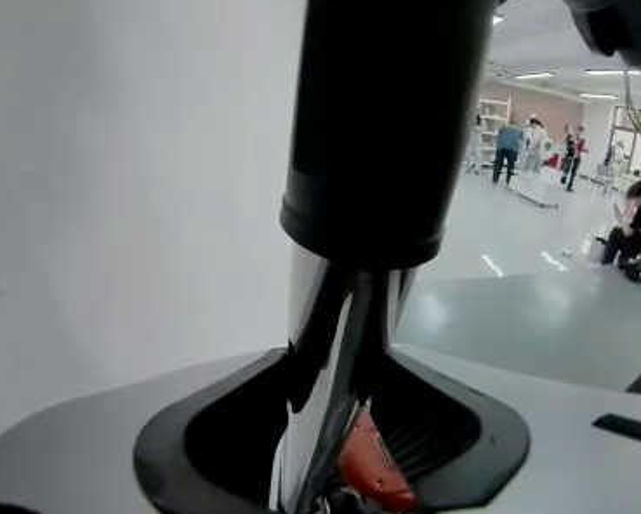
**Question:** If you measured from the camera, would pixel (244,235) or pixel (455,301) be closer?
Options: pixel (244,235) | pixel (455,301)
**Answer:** pixel (244,235)

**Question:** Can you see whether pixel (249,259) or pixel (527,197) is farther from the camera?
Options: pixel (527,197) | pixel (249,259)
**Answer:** pixel (527,197)

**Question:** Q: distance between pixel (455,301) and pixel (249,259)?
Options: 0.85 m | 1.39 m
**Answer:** 1.39 m

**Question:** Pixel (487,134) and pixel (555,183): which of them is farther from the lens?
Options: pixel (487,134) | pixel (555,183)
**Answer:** pixel (487,134)

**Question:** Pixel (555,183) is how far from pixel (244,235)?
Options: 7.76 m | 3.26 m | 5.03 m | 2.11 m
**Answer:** 5.03 m

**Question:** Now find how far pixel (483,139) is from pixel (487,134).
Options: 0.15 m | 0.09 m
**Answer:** 0.15 m

